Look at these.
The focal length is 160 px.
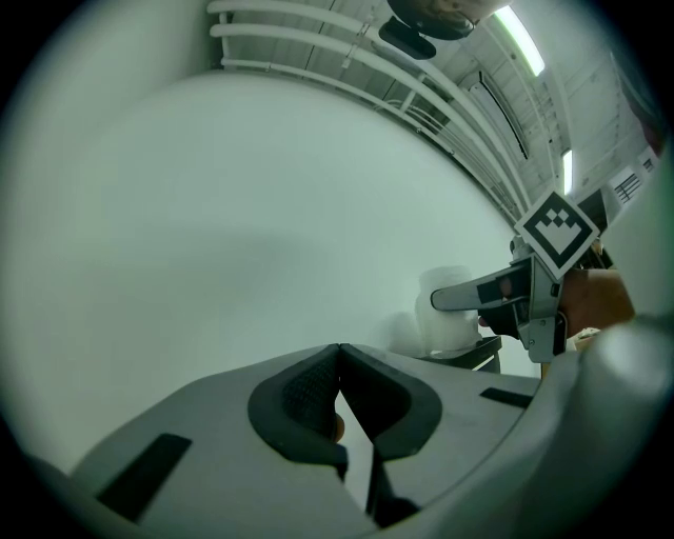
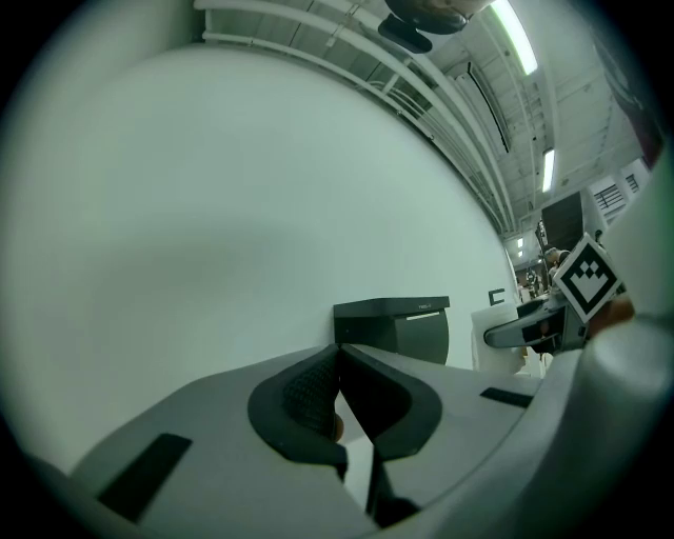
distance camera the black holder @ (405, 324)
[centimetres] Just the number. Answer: 17.2
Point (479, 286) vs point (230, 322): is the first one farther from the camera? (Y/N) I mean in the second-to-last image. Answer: N
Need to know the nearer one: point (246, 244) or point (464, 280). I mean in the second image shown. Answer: point (246, 244)
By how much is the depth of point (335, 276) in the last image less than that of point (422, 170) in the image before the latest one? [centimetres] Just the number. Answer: 33.6
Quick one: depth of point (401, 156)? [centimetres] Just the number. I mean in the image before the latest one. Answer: 56.3
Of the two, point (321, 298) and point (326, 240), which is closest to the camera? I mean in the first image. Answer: point (321, 298)
